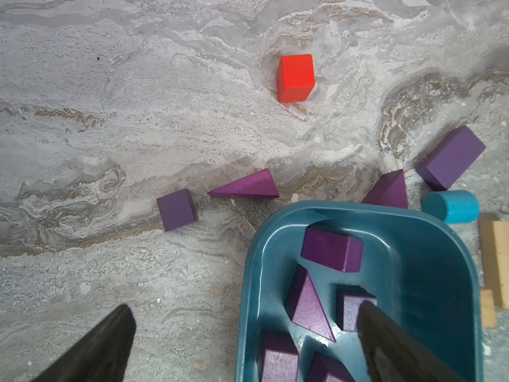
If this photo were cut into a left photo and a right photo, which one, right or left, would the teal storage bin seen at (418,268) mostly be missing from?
left
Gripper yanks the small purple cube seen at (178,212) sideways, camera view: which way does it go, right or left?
right
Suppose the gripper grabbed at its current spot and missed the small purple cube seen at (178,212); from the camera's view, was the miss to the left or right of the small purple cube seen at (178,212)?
right
